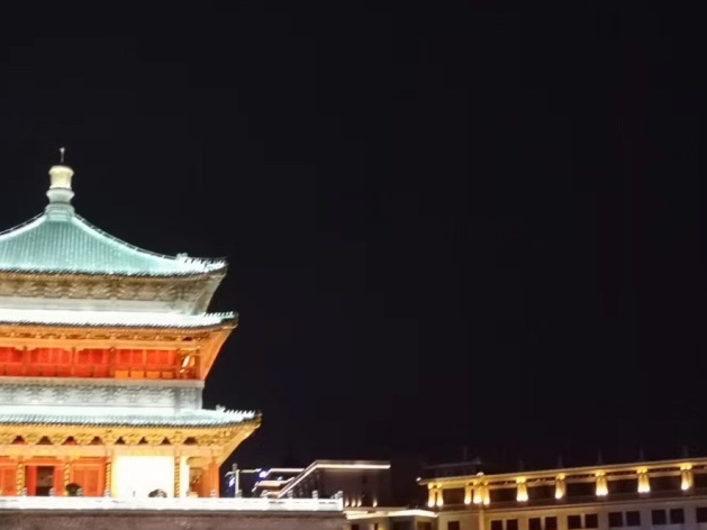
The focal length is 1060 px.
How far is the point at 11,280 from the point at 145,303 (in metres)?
4.53

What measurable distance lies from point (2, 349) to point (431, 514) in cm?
4965

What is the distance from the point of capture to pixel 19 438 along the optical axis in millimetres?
34911

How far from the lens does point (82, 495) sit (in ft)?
114

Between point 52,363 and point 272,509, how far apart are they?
29.6ft

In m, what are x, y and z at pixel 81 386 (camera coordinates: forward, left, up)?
(35.45, 9.14, -4.10)

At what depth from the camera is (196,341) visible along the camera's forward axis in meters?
36.5

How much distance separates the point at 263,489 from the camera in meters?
72.5

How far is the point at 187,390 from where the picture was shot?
118ft

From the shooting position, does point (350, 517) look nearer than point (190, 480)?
No

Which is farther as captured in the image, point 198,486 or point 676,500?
point 676,500

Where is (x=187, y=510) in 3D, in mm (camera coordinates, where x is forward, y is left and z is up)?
(33764, 5340, -7884)

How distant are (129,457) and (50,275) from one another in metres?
6.75

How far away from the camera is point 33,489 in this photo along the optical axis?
3521cm

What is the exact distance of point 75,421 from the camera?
34.4 meters

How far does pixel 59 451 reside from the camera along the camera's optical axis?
35273mm

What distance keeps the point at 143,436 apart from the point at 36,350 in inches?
186

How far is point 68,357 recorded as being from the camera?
36065 mm

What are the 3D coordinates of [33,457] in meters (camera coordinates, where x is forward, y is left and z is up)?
(35.21, 10.71, -6.45)

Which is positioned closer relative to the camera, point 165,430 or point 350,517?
point 165,430

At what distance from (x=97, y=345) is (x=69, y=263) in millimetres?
3241
